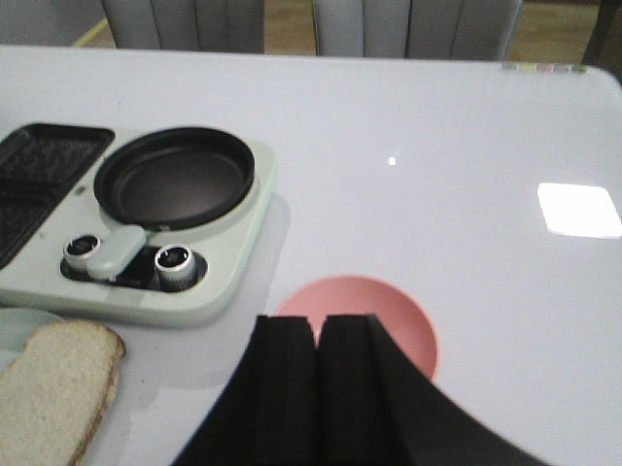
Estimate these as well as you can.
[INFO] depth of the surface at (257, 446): 7 centimetres
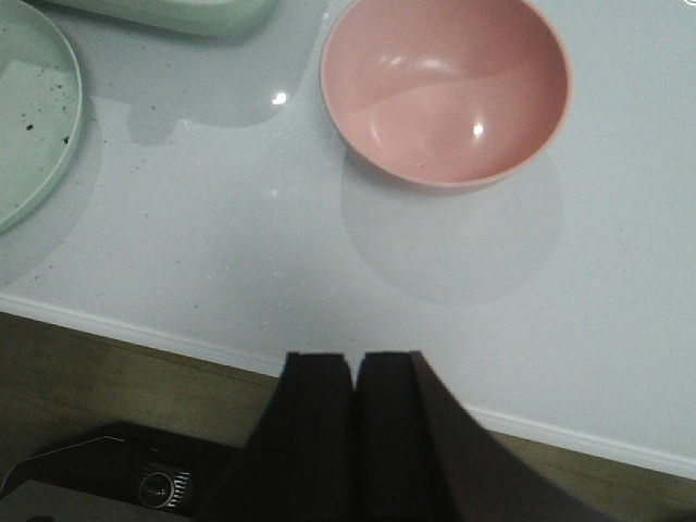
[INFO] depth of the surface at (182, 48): 36 centimetres
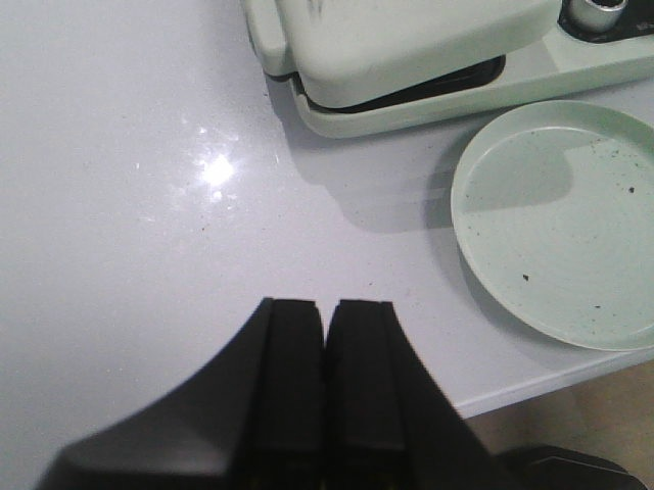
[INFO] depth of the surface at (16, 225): 37 centimetres
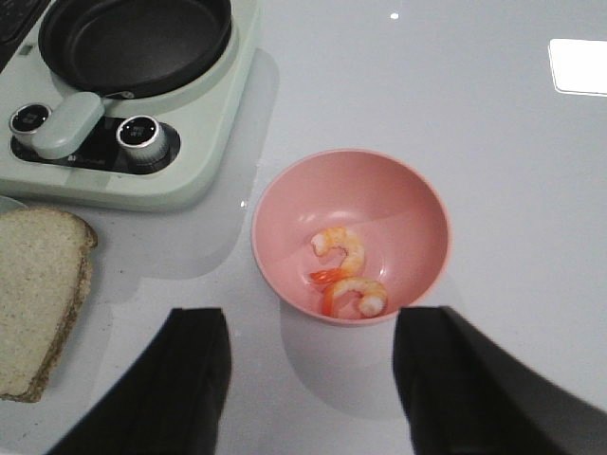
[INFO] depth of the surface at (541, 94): 45 centimetres
